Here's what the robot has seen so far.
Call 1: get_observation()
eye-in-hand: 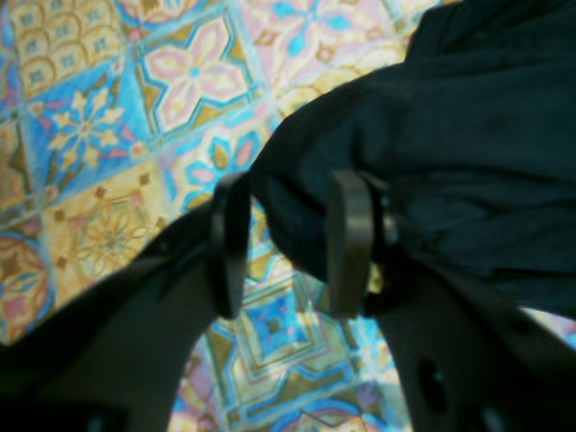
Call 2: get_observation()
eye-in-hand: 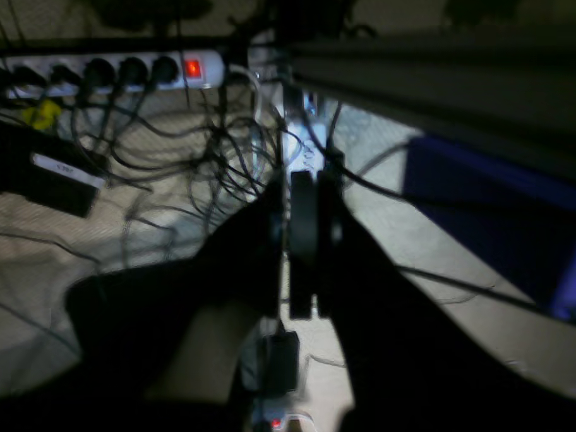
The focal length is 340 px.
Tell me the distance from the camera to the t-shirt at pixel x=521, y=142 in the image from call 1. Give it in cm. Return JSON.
{"estimate_cm": 17.9}
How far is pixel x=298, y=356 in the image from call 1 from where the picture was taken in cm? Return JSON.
{"estimate_cm": 19.3}
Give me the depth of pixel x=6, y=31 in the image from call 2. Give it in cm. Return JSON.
{"estimate_cm": 23.9}
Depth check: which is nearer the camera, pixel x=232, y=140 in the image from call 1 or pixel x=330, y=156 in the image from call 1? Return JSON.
{"estimate": "pixel x=330, y=156 in the image from call 1"}
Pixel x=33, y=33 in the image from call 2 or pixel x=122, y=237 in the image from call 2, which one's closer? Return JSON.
{"estimate": "pixel x=33, y=33 in the image from call 2"}
